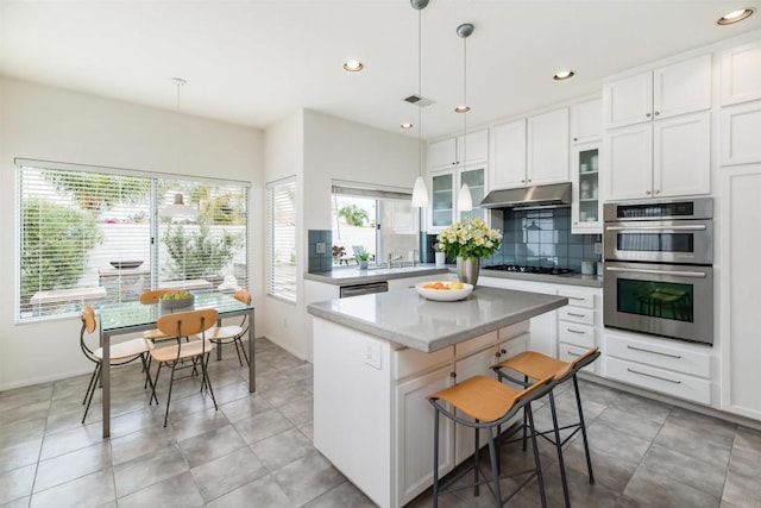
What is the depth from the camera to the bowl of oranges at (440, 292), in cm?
215.2
